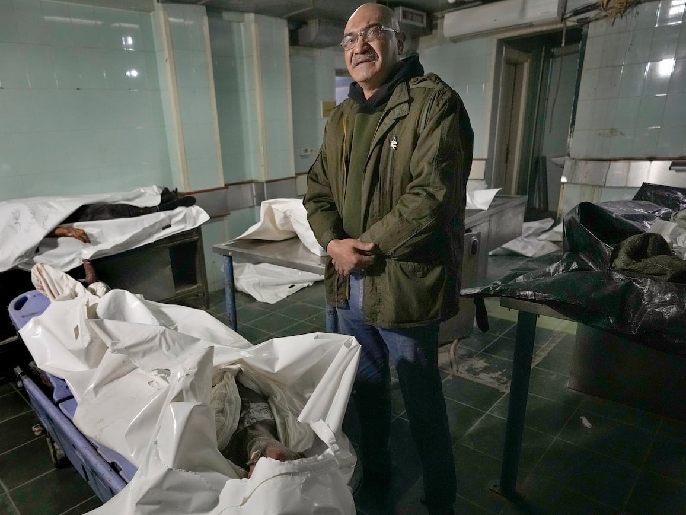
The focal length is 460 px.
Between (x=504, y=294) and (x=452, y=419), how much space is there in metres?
1.03

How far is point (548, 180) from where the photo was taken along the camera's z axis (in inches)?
272

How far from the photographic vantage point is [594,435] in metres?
2.19

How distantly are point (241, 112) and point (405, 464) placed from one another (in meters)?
3.55

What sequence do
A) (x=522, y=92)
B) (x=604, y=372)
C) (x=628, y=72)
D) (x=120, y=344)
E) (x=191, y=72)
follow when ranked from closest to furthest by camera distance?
(x=120, y=344)
(x=604, y=372)
(x=191, y=72)
(x=628, y=72)
(x=522, y=92)

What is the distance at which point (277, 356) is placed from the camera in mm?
1327

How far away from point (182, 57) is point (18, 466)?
310cm

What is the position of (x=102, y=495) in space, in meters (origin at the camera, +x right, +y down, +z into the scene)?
(-0.77, 0.77, 1.39)

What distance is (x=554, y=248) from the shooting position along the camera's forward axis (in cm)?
471

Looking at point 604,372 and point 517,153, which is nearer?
point 604,372

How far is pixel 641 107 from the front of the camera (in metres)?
4.46

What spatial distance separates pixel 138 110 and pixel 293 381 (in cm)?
319

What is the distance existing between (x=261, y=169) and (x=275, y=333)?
1.89m

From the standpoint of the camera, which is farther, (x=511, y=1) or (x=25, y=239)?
(x=511, y=1)

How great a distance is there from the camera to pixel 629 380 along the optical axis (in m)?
2.40

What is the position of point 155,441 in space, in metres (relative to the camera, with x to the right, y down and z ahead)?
(-0.41, 0.41, 0.97)

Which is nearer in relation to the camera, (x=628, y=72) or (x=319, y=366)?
(x=319, y=366)

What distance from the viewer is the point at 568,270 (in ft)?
5.66

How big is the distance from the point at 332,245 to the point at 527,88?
569 centimetres

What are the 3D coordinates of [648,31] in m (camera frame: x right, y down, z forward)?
(2.66, -1.96, 4.30)

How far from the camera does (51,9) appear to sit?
10.1 ft

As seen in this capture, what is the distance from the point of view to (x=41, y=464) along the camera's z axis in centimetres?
201

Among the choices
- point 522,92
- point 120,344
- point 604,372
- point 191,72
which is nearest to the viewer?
point 120,344
